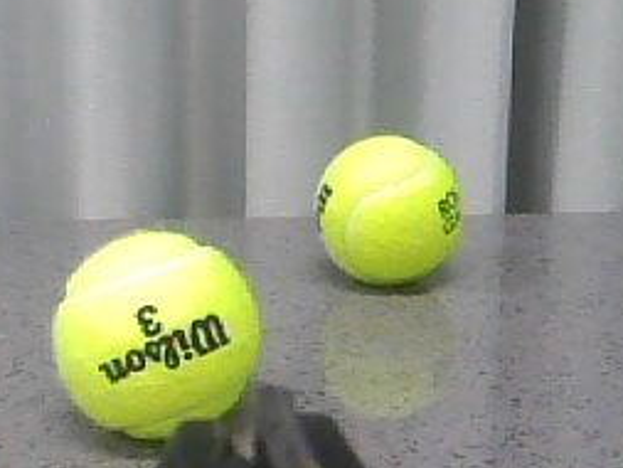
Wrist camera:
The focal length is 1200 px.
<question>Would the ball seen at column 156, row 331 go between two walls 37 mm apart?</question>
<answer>No</answer>
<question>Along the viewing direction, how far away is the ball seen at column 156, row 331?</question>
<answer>371 mm</answer>
